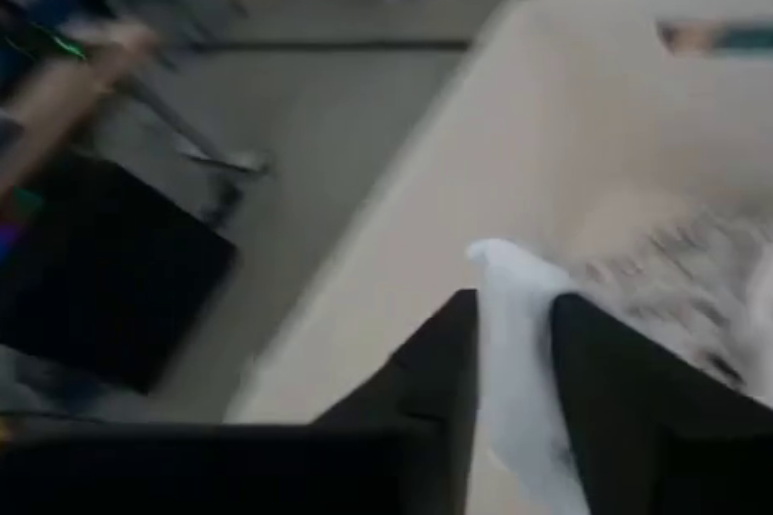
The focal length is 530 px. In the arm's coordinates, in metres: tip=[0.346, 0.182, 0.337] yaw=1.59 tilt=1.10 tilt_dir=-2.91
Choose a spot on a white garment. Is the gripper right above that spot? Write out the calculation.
White garment: at (512, 354)
Where the gripper would land: (516, 317)
Gap right in the picture ~ -0.003 m
Gap up in the picture ~ -0.005 m
Picture right, in the arm's axes = (cos(yaw), sin(yaw)) = (cos(1.59), sin(1.59)) = (-0.019, 1.000)
Picture up, in the arm's axes = (-sin(yaw), cos(yaw)) = (-1.000, -0.019)
Move = gap right * picture right + gap up * picture up = -0.003 * (-0.019, 1.000) + (-0.005) * (-1.000, -0.019) = (0.005, -0.003) m
New position = tip + move = (0.346, 0.182) + (0.005, -0.003) = (0.351, 0.179) m
Distance to move = sqrt(0.005**2 + (-0.003)**2) = 0.006 m
Lined up (within 0.02 m)? 0.006 < 0.02, so yes
